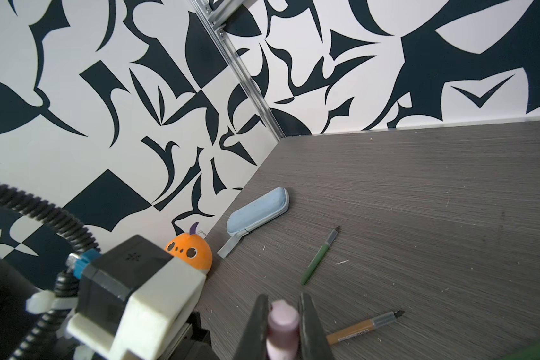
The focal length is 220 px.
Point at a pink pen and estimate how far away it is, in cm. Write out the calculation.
Location: (282, 339)
Edges: (267, 335), (299, 336)
Size in pixels = √((299 − 267)² + (336 − 335)²) = 32 px
Actual size ≈ 1.0 cm
Distance = focal length × actual size / size in pixels = 220 × 1.0 / 32 = 6.9 cm
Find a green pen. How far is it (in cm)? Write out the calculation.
Location: (325, 247)
Edges: (301, 284), (339, 226)
Size in pixels = √((339 − 301)² + (284 − 226)²) = 69 px
Actual size ≈ 12.1 cm
Distance = focal length × actual size / size in pixels = 220 × 12.1 / 69 = 38.6 cm
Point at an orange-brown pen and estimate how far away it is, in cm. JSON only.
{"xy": [385, 319], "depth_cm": 28.1}
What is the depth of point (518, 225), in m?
0.275
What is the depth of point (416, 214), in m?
0.355
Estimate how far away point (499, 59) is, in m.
0.358
